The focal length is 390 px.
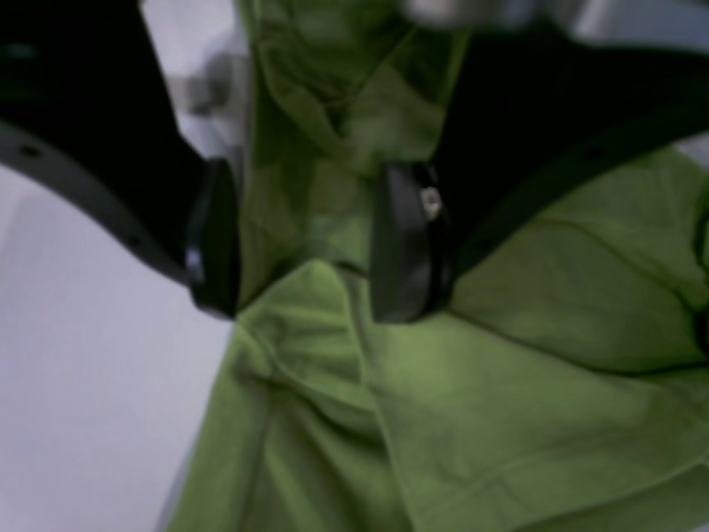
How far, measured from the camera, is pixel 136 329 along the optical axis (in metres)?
0.105

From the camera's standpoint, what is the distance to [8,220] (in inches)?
3.79

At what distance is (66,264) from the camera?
0.100 metres

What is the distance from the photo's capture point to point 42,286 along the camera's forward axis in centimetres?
9.7
